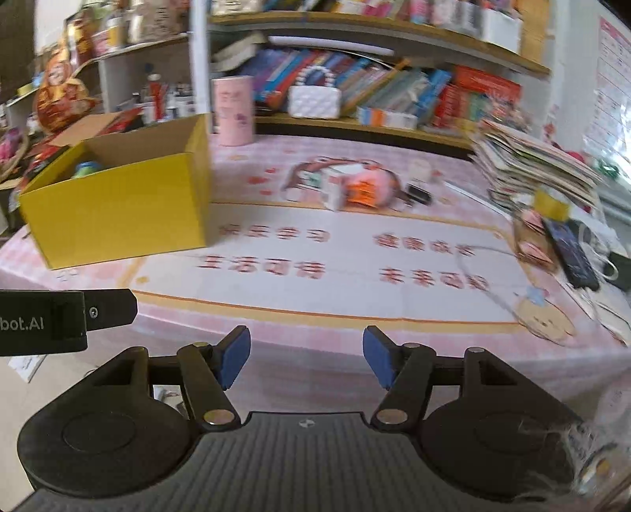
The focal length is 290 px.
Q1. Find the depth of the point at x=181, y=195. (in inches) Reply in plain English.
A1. In this image, the depth of the point at x=181, y=195 is roughly 11.7 in.

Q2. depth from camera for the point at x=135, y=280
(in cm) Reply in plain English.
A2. The point at x=135, y=280 lies at roughly 30.0 cm from the camera.

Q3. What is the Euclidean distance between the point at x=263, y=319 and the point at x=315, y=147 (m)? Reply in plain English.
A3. A straight line from the point at x=263, y=319 to the point at x=315, y=147 would be 0.507 m long.

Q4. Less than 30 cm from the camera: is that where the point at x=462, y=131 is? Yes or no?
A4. no

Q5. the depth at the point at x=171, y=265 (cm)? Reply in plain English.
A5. The point at x=171, y=265 lies at roughly 32.3 cm from the camera.

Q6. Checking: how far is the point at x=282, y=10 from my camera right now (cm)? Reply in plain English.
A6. The point at x=282, y=10 has a depth from the camera of 56.2 cm.

